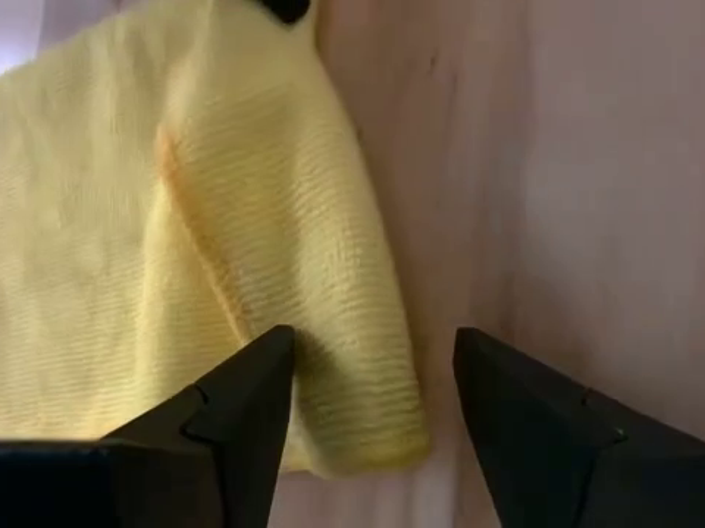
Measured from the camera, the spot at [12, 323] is 16 cm away.
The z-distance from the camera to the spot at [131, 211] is 14 cm.
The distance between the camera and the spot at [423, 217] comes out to 12 cm.
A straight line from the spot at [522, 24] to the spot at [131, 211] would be 12 cm long.
